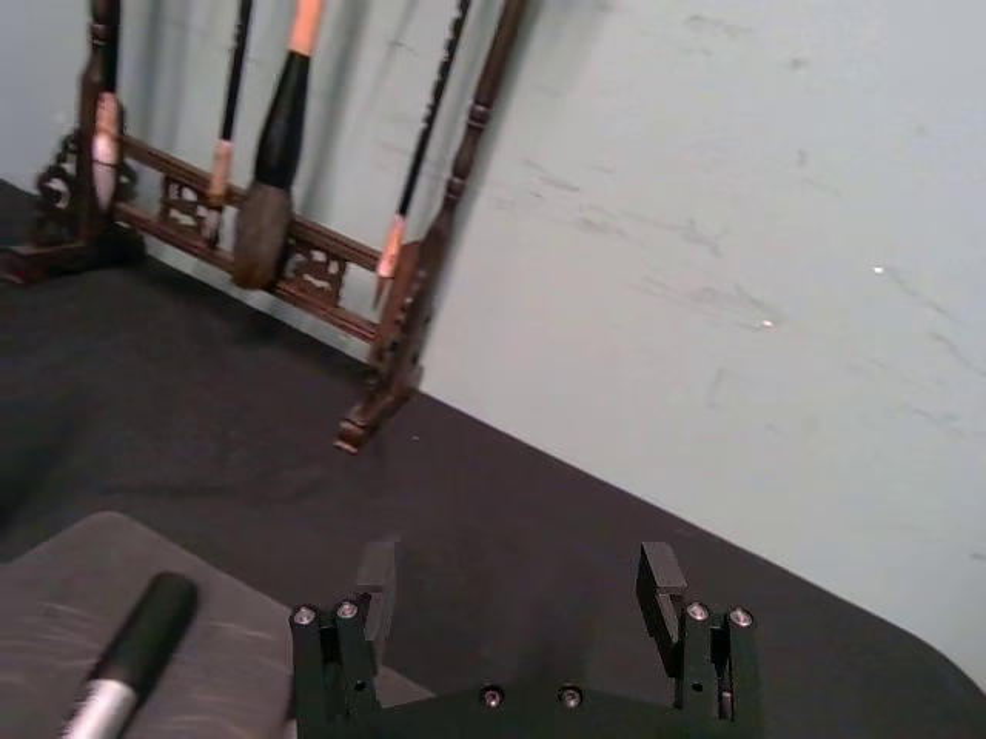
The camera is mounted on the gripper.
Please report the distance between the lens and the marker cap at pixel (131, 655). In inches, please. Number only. 8.0
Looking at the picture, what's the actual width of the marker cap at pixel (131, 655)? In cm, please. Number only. 2.0
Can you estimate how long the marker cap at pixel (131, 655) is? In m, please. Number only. 0.041
